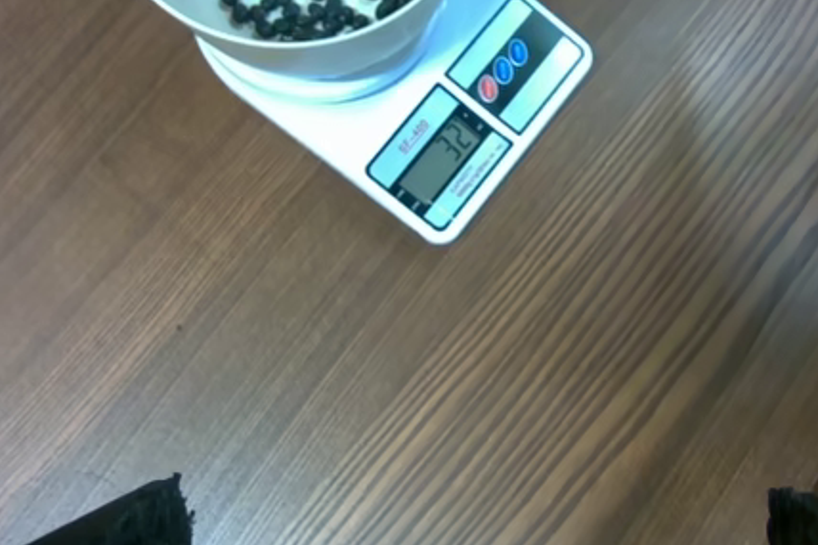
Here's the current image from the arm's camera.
### What's the left-right separation from the fingertips to the scale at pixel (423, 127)?
Looks like 38 mm to the left.

### What forward distance along the gripper's pointing direction separates the fingertips from the scale?
281 mm forward.

### Is the scale higher or lower than the gripper's aim point in the wrist camera, and by what distance?
That's 6 mm up, gripper frame.

